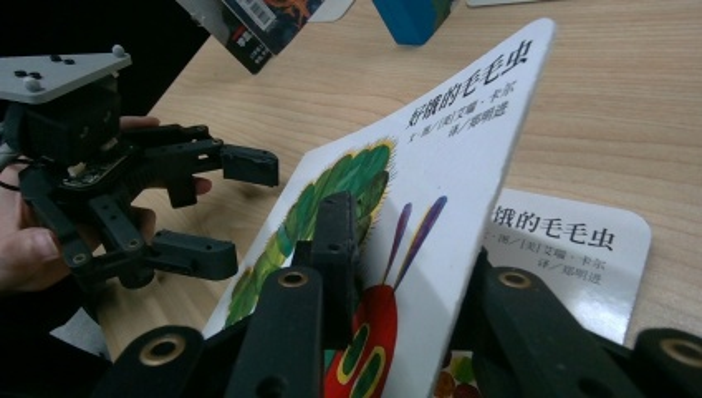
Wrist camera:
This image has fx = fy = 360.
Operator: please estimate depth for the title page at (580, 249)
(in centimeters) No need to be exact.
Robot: 13 cm, roughly.
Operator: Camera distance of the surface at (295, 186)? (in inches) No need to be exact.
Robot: It's 9 in away.
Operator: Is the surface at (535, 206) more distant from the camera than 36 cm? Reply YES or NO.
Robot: NO
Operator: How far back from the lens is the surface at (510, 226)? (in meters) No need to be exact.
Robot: Roughly 0.15 m from the viewpoint.
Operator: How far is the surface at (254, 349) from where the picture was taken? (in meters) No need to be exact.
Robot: Estimated at 0.05 m.
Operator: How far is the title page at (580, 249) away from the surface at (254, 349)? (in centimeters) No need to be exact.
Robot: Just about 13 cm.
